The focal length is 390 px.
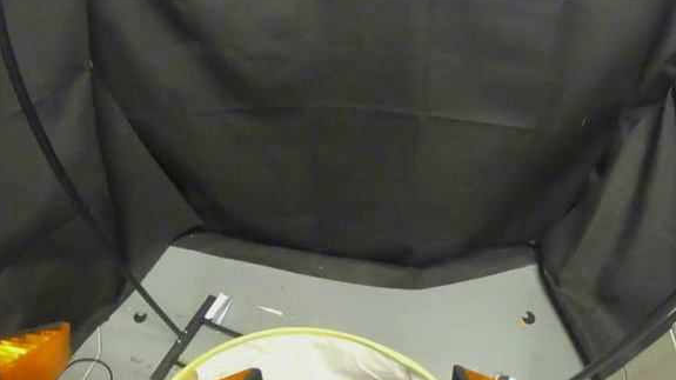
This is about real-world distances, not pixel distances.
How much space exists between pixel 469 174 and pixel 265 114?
22.09 inches

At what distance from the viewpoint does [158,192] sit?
3.742 ft

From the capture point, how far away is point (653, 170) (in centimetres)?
72.7

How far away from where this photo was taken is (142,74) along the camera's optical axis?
2.849ft

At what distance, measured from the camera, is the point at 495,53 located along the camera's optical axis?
2.446 ft

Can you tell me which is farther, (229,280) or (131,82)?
(229,280)

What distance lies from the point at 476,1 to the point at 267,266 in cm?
104.1

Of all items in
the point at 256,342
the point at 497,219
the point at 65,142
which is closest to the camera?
the point at 256,342

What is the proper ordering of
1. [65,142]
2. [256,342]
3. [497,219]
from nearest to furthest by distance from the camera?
[256,342]
[65,142]
[497,219]

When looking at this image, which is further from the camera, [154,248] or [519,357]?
[154,248]

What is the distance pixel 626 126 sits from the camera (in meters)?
0.79

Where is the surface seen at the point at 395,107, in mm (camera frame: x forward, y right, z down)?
(868, 135, -224)

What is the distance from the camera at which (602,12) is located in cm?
61.2

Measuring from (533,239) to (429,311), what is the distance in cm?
44.1

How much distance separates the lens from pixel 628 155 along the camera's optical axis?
0.79 m

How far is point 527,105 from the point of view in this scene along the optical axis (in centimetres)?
80.8

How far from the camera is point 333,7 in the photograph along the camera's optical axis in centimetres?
73.1

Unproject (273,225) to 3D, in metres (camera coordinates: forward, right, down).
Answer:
(1.155, -0.203, 0.123)

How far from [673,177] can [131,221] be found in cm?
159.5

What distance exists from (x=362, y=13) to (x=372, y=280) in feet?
2.80

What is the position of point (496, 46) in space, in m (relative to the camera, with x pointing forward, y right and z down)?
(0.733, 0.347, -0.372)

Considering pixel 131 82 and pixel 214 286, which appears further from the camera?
pixel 214 286

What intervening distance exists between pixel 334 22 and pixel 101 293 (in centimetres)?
116.3
